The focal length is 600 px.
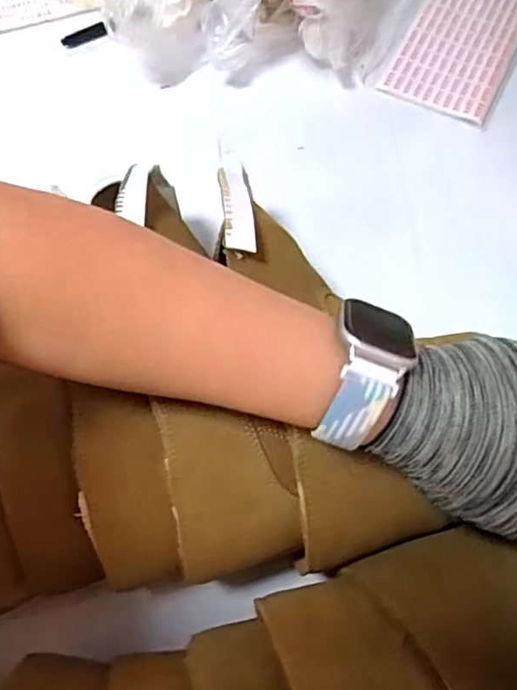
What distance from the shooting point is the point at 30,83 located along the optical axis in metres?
0.613

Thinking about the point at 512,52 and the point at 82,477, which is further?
the point at 512,52

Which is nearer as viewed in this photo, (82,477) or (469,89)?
(82,477)

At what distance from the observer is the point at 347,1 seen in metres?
0.566

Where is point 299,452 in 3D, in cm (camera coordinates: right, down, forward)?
(2.2, 5.7, 32.4)

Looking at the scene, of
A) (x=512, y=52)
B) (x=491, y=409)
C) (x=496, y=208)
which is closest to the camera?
(x=491, y=409)

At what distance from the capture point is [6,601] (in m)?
0.353

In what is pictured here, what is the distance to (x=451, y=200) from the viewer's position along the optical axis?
0.550m

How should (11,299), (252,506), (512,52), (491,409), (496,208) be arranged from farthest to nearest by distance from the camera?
1. (512,52)
2. (496,208)
3. (252,506)
4. (491,409)
5. (11,299)

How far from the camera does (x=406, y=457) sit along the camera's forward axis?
29.3 cm

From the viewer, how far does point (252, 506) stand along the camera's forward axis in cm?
32.3

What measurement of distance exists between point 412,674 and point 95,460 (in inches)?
7.45

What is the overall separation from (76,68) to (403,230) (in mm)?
374

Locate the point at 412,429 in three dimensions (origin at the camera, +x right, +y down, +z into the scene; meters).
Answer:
(0.072, 0.039, 0.284)

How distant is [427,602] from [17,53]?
2.035ft

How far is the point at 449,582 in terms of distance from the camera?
0.327 m

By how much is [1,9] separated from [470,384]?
62.4cm

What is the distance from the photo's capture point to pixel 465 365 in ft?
1.000

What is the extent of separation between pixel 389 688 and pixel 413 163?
432mm

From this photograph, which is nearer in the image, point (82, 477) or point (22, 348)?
point (22, 348)

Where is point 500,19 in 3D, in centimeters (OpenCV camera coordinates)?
(25.8, -34.8, 62.2)

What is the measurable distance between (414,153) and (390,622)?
41.1cm

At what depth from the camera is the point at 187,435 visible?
31.9 centimetres
